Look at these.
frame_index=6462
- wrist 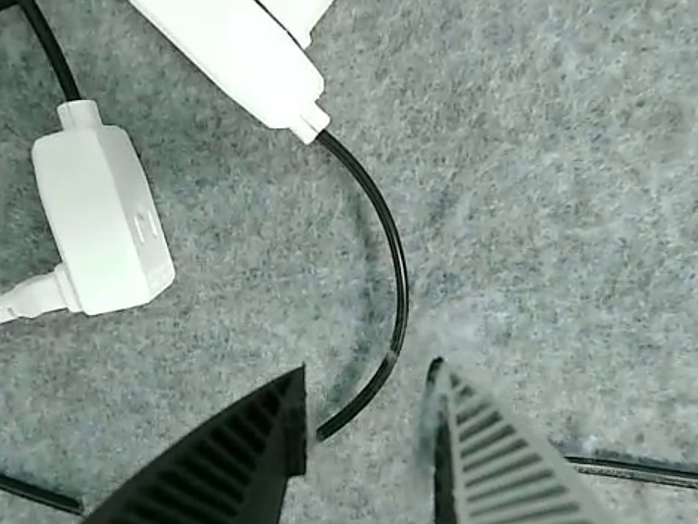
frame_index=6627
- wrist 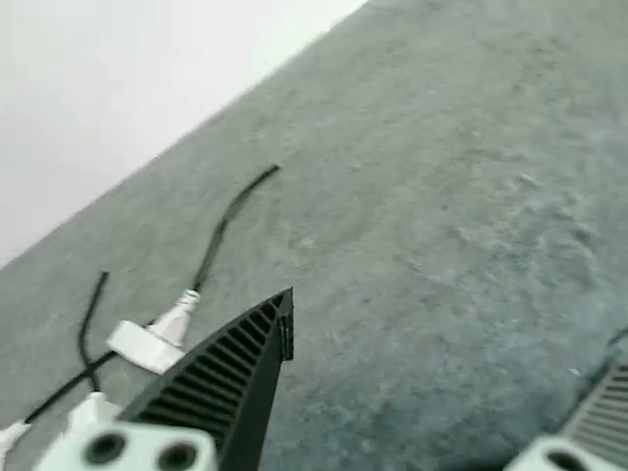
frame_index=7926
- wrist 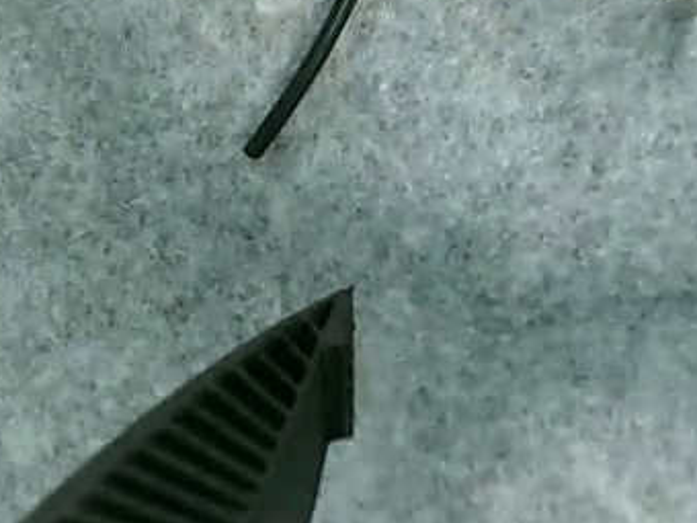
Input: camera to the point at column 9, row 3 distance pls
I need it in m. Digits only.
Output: 0.172
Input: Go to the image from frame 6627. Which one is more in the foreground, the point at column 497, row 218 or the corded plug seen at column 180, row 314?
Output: point at column 497, row 218
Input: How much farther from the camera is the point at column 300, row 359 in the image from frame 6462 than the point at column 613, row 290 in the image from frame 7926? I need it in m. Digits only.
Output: 0.072
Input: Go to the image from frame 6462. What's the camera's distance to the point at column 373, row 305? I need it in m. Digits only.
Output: 0.200
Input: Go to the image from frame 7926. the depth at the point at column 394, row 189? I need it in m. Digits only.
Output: 0.146
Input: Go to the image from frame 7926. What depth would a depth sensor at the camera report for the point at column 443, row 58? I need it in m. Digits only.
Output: 0.143
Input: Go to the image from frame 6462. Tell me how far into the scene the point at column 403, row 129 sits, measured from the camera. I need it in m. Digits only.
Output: 0.187
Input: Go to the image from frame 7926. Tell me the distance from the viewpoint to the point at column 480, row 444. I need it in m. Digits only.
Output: 0.143
